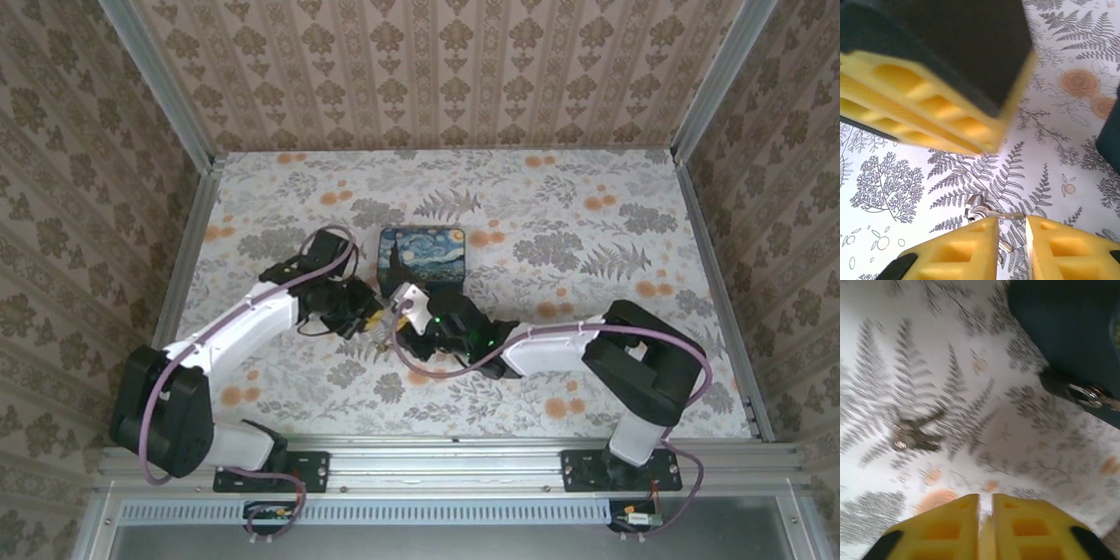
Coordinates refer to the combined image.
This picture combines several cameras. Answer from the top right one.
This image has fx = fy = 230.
Q: please estimate depth for the key at [977, 210]
Answer in m. Round it.
A: 0.17 m.
Q: Does the extended centerline of the gripper come within 0.028 m of the key at [977, 210]? Return a boolean.
A: False
